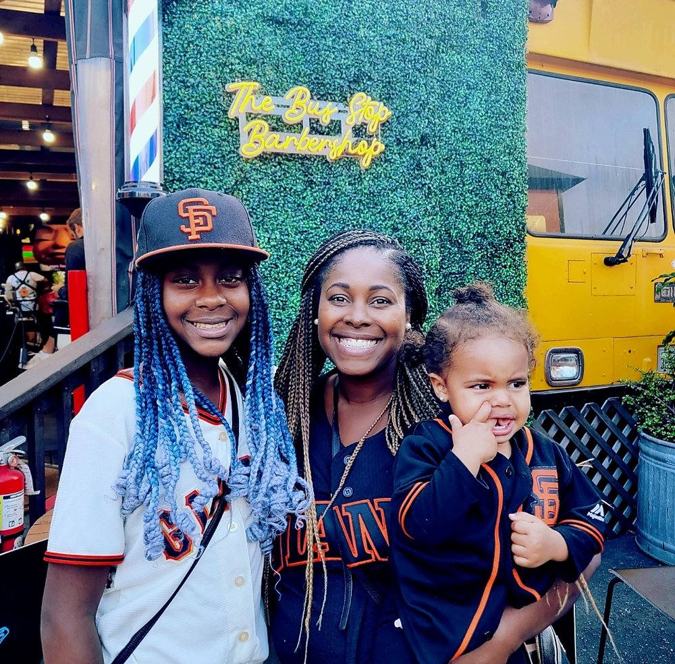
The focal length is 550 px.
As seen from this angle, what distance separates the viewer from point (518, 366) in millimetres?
1617

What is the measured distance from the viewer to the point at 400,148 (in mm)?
3863

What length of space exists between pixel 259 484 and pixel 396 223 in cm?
274

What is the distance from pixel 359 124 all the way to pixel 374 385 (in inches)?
95.3

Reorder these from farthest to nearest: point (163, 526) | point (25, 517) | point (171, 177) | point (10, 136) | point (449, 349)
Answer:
point (10, 136) → point (171, 177) → point (25, 517) → point (449, 349) → point (163, 526)

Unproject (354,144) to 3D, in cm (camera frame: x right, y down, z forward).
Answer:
(11, -125, 370)

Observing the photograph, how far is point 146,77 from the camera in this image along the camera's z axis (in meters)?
2.75

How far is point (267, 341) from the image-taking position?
1770mm

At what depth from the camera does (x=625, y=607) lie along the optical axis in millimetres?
3367

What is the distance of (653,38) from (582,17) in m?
0.74

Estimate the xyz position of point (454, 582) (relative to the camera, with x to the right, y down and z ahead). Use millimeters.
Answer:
(315, 675, 1490)

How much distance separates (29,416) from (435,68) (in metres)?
3.38

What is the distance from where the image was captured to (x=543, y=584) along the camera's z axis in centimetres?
154

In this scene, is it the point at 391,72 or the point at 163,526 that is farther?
the point at 391,72

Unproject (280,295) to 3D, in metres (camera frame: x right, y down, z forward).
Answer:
(-0.38, -0.24, 3.67)

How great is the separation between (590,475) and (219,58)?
4.00 m

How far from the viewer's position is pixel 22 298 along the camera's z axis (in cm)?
962

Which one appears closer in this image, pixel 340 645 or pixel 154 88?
pixel 340 645

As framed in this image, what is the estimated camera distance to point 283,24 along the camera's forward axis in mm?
3488

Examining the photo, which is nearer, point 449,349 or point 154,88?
point 449,349

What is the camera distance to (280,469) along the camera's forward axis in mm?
1541

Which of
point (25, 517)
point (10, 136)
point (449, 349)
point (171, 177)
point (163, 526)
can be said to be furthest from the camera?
point (10, 136)

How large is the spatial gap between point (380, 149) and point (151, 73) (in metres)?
1.57
